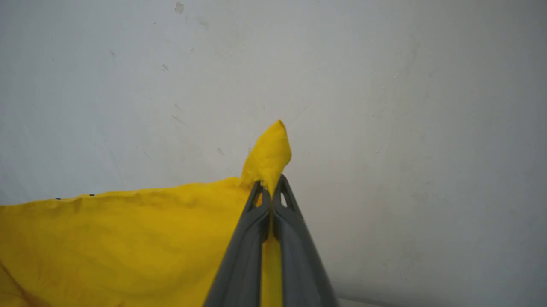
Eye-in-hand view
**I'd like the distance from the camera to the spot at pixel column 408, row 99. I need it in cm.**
Roughly 27.9 cm from the viewpoint.

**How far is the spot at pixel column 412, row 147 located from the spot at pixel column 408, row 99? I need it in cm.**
approx 7.2 cm

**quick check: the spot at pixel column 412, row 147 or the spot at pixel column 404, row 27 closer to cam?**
the spot at pixel column 404, row 27

